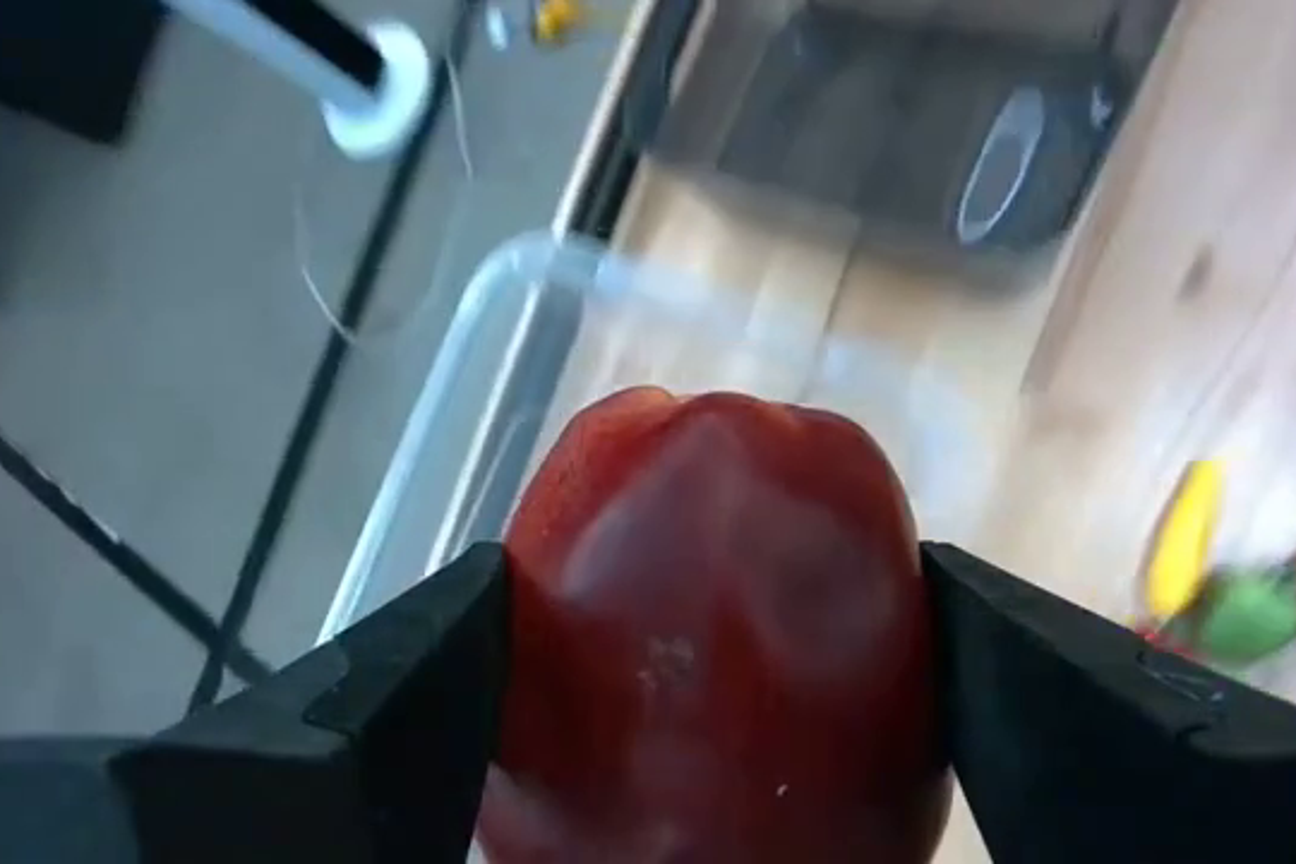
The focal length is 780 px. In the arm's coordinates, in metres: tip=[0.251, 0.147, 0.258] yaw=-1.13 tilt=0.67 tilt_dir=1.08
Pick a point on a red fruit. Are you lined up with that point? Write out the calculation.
Red fruit: pixel (723, 740)
Where the gripper would land if lowered vertically: (714, 574)
Offset right in the image ≈ 0.008 m
Offset up in the image ≈ -0.018 m
Image right, in the arm's axes = (cos(yaw), sin(yaw)) = (cos(-1.13), sin(-1.13)) = (0.427, -0.904)
Image up, in the arm's axes = (-sin(yaw), cos(yaw)) = (0.904, 0.427)
Move = offset right × image right + offset up × image up = 0.008 × (0.427, -0.904) + (-0.018) × (0.904, 0.427) = (-0.013, -0.015) m
Target = tip + move = (0.251, 0.147) + (-0.013, -0.015) = (0.238, 0.132) m
Distance to move = √((-0.013)² + (-0.015)²) = 0.01985 m
Lined up (within 0.02 m)? 0.01985 < 0.02, so yes
